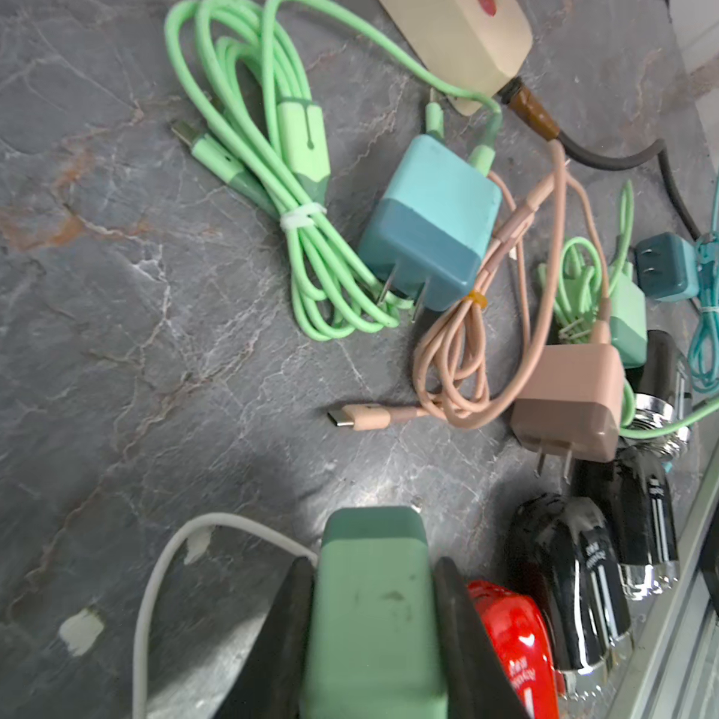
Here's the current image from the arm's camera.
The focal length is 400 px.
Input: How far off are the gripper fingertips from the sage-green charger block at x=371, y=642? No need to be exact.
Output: roughly 2 cm
